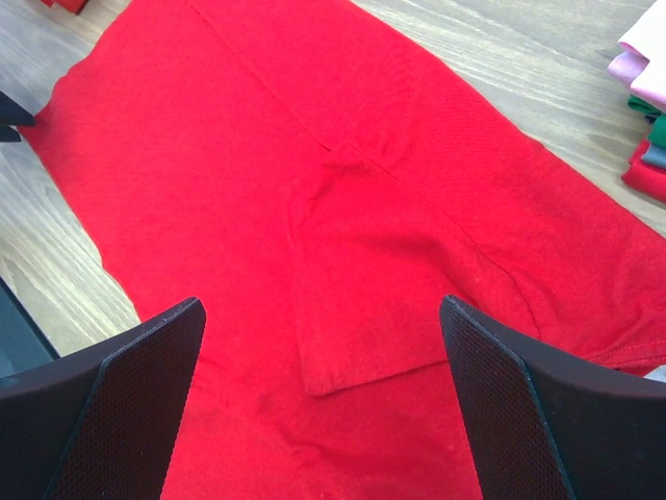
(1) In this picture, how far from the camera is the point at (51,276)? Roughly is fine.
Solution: 43 centimetres
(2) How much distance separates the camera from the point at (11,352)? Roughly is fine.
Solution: 42 centimetres
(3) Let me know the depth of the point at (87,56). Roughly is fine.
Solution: 48 centimetres
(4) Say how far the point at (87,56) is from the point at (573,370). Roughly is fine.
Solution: 59 centimetres
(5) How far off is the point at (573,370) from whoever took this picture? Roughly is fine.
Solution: 8 centimetres
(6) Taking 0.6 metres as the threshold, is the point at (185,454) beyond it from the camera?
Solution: Nope
